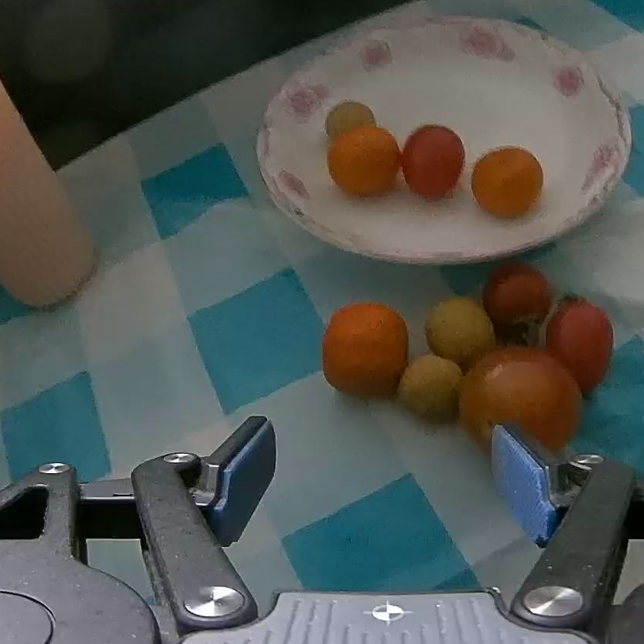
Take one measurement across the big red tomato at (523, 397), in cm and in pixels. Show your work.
True size: about 4.3 cm
Opposite edges: (458, 393), (581, 402)
Size in the image = sqrt((581 - 458)^2 + (402 - 393)^2) = 123 px
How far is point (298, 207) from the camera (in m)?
0.25
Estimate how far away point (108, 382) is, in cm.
24.2
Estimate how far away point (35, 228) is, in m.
0.23
